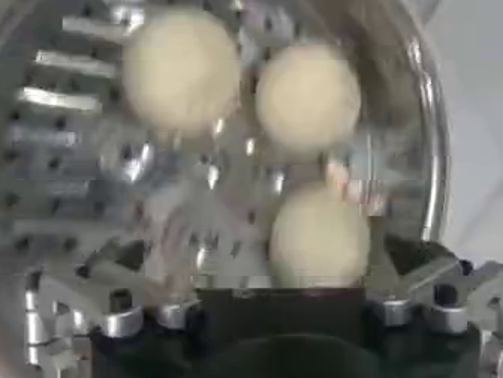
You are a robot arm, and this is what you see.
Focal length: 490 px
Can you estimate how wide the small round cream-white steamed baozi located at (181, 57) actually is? The small round cream-white steamed baozi located at (181, 57): about 0.071 meters.
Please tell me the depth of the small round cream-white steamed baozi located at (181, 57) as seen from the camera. Close to 0.276 meters.
